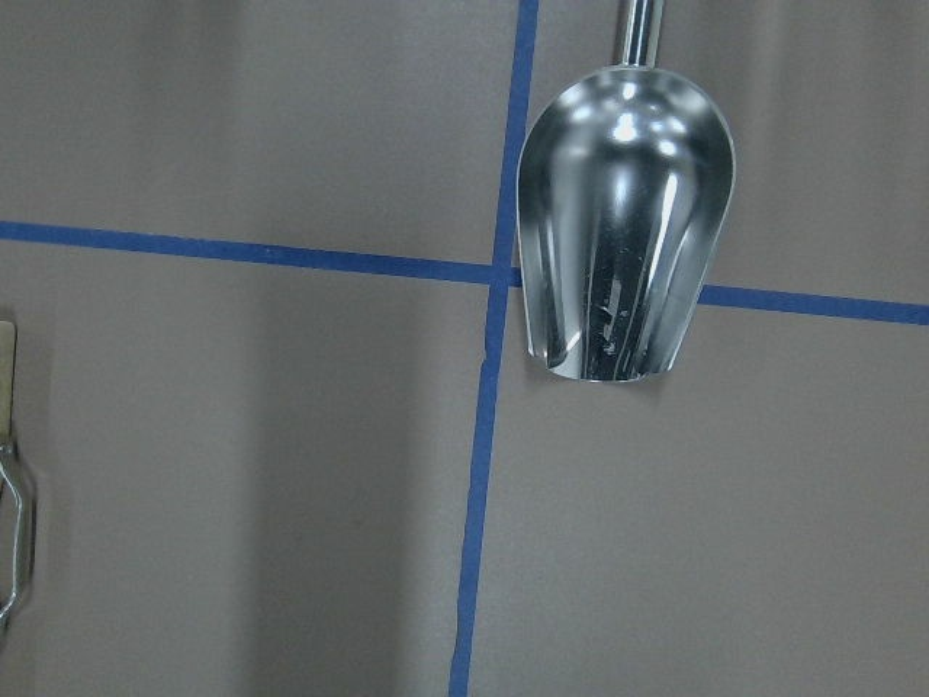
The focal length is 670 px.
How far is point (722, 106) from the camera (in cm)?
33.3
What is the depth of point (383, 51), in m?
0.34
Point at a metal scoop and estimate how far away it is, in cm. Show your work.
Pixel: (627, 163)
Opposite edges: (518, 190), (730, 190)
Size in pixels = 730 - 518 = 212 px
True size ≈ 9.4 cm
Depth = focal length * true size / size in pixels = 670 * 9.4 / 212 = 29.7 cm
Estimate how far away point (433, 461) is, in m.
0.35
